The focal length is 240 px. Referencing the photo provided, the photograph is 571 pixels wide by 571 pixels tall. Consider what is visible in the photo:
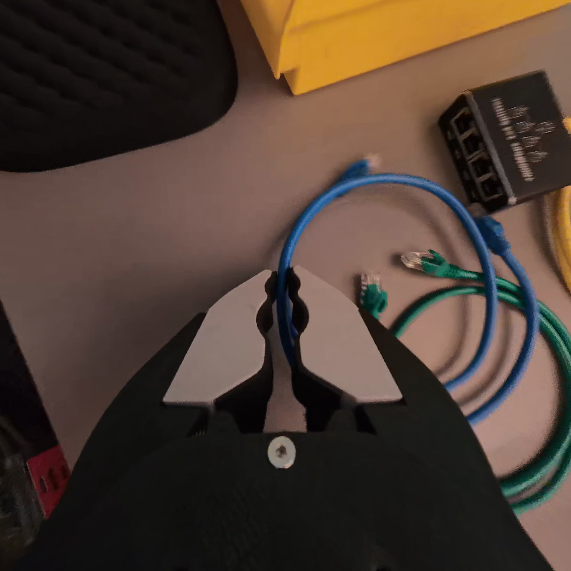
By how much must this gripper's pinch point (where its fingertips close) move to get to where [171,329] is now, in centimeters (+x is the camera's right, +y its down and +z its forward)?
(-7.2, 3.5, 0.8)

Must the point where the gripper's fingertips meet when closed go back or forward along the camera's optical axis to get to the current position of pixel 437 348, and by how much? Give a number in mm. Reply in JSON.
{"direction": "forward", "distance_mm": 25}

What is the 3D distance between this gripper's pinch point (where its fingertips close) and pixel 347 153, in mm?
107

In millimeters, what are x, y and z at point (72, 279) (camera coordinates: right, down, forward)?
(-134, -4, 150)

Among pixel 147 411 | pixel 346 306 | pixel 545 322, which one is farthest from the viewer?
pixel 545 322

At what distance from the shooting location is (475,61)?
194 mm

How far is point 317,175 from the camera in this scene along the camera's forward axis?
17.3cm

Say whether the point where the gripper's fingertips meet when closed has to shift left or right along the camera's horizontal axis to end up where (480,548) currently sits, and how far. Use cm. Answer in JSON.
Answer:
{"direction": "right", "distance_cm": 3.3}

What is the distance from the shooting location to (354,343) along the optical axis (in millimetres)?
81

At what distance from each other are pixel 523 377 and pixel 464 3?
0.844 ft

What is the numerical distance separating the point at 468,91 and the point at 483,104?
0.043ft

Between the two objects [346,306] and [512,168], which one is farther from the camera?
[512,168]

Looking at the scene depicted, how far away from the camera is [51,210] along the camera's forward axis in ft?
0.501

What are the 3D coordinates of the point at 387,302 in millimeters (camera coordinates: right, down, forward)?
(72, 12, 169)

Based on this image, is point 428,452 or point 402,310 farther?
point 402,310

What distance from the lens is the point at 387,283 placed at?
171 mm

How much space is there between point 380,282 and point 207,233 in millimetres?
121

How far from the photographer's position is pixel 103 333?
149 millimetres

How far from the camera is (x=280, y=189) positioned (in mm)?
169

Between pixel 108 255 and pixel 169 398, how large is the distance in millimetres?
131

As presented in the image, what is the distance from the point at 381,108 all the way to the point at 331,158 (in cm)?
5.8

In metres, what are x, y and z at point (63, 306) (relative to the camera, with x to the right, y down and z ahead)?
(-0.138, 0.013, 0.148)

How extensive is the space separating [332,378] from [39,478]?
1.021ft

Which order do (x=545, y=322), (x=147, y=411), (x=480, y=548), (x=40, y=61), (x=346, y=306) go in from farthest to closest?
(x=545, y=322) → (x=40, y=61) → (x=346, y=306) → (x=147, y=411) → (x=480, y=548)

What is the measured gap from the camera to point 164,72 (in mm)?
150

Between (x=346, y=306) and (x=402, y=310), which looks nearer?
(x=346, y=306)

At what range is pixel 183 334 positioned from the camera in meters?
0.086
